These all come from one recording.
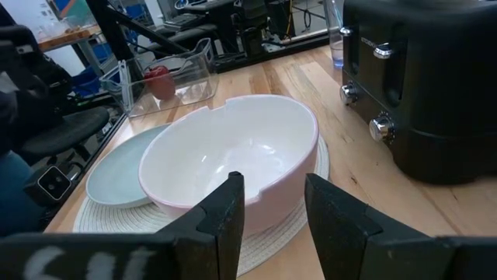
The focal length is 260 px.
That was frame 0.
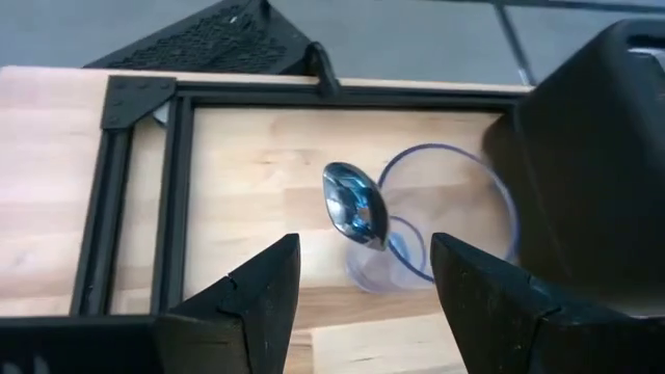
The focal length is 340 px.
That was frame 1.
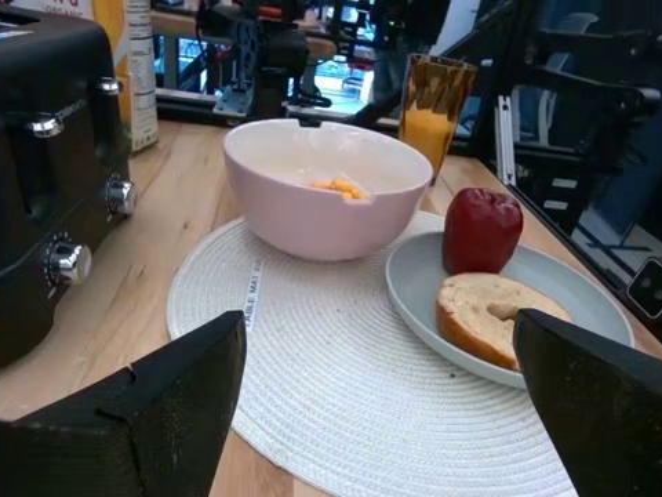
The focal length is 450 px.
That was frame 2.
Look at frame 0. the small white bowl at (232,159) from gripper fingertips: 9 inches
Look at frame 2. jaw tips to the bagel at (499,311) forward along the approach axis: 8 inches
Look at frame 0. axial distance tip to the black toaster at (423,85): 5 inches
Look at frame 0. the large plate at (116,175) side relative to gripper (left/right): left
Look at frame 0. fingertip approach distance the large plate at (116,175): 11 inches
